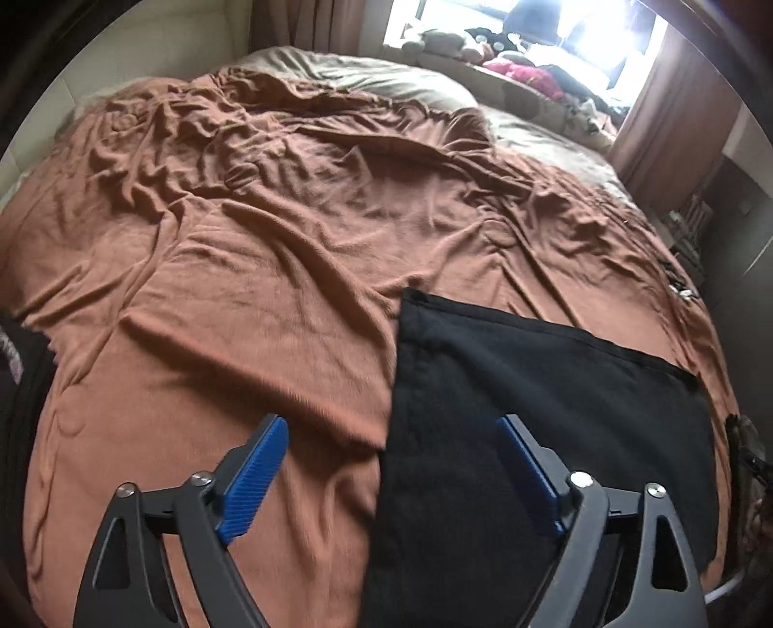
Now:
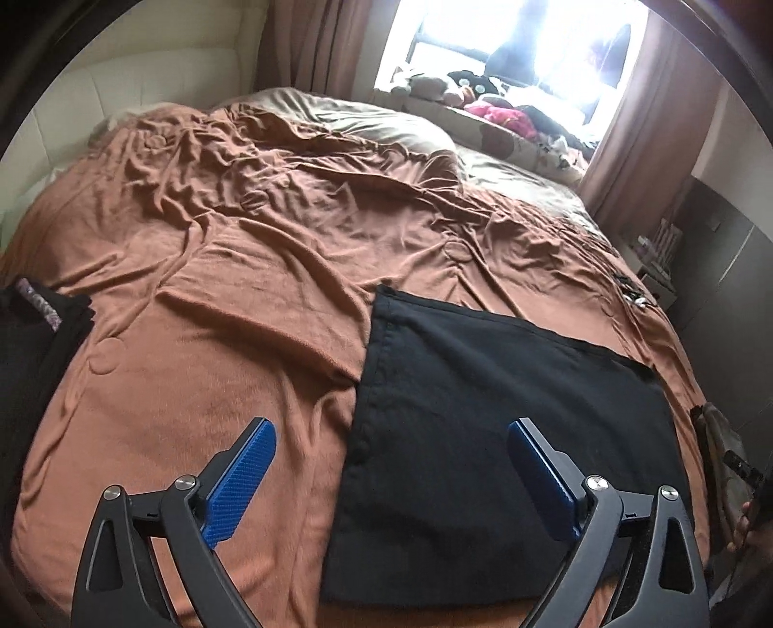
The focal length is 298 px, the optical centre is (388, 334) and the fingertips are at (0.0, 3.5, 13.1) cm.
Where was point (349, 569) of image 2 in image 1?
out of view
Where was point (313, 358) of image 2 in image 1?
[318, 421]
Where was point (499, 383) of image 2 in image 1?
[559, 427]
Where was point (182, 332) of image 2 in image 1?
[149, 376]
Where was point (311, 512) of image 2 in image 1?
[331, 617]
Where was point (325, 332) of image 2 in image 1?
[334, 367]
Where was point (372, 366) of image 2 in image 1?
[401, 424]
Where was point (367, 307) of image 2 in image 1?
[390, 324]
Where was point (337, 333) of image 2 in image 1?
[351, 368]
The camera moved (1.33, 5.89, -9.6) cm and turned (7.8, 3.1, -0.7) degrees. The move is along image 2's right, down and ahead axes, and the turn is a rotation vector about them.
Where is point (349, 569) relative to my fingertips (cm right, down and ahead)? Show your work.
Same point in image 1: out of view, so can't triangulate
Depth ≈ 15.9 cm
Right of the camera ≈ -2.8 cm
Down from the camera ≈ 16.4 cm
Offset = (right, down, depth) - fingertips = (-2.8, 16.4, 15.9) - (0.0, 3.5, 13.1) = (-2.8, 12.9, 2.8) cm
Between the fingers? no
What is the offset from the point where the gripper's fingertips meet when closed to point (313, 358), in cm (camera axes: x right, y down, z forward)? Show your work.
Same point in image 1: (318, 421)
Lens distortion: small
With the camera's turn undone = (318, 421) rotated by (-7.8, -3.1, 0.7) degrees = (295, 468)
Parallax in y = 468 - 358 = 110 px
Pixels from centre = 468 - 334 = 134 px
Depth = (focal length · move down - pixels from centre · move ahead) / parallax = (298 · 5.89 - 134 · (-9.6)) / 110 = (1755.22 - (-1286.4)) / 110 = 3041.62 / 110 = 27.7 cm
Right of the camera ≈ -7.2 cm
Down from the camera ≈ 2.3 cm
Offset = (right, down, depth) - fingertips = (-7.2, 2.3, 27.7) - (0.0, 3.5, 13.1) = (-7.2, -1.2, 14.6) cm
Between the fingers? no
